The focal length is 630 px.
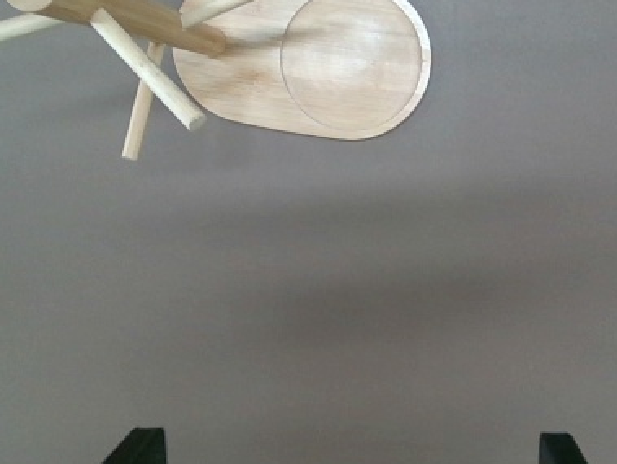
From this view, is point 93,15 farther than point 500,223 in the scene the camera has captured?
No

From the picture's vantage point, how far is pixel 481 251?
0.559 metres

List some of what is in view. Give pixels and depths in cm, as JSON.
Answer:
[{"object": "rack", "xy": [342, 56], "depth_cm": 53.2}]

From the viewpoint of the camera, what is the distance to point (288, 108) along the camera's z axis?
0.548 meters

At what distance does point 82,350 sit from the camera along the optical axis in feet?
2.038

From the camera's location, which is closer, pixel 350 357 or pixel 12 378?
pixel 350 357

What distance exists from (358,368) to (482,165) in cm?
22.1

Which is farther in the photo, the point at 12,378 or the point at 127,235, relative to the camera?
the point at 12,378

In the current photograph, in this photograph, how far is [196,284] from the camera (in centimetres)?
59.5

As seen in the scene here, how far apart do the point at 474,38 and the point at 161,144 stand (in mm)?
287

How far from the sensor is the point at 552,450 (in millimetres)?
137

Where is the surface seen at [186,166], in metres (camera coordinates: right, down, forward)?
(-0.106, -0.058, 0.573)

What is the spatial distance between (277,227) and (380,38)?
189 millimetres

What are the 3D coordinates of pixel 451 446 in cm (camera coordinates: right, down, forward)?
(13.8, 20.6, 60.2)

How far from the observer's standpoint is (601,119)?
1.712ft

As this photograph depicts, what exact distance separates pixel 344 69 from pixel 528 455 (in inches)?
15.88

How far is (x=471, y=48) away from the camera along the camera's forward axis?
0.523m

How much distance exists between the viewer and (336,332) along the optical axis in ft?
1.937
